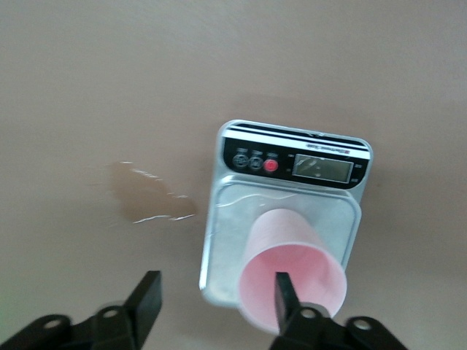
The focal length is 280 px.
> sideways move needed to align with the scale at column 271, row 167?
45 mm right
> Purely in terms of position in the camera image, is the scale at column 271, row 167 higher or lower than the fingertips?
Higher
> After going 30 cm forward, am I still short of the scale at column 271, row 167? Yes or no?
No
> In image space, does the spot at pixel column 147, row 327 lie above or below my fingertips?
Below
